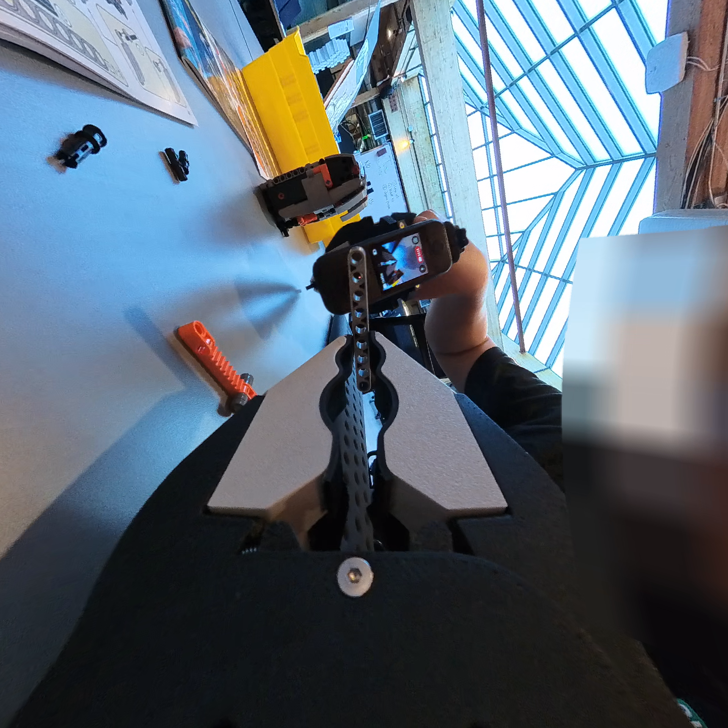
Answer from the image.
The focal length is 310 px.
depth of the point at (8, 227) Close to 82 millimetres.
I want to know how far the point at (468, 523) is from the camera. Somewhere near 62 millimetres.
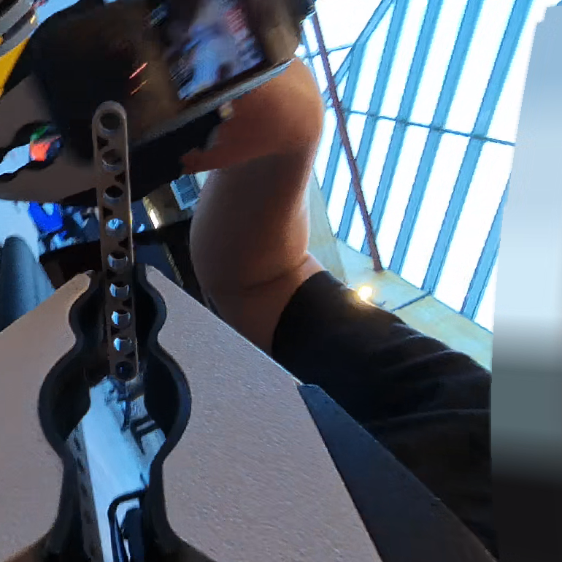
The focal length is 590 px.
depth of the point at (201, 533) Close to 69 millimetres.
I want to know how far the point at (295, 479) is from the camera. Somewhere near 80 millimetres.
